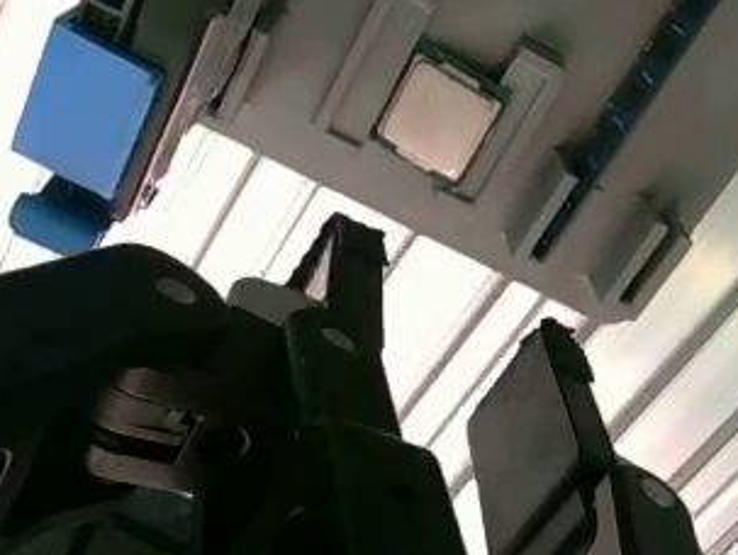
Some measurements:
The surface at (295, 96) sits 13 in from the camera.
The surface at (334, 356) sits 5 in from the camera.
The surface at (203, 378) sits 4 in from the camera.
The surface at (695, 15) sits 12 in from the camera.
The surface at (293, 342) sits 5 in from the camera.
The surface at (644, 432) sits 16 in from the camera.
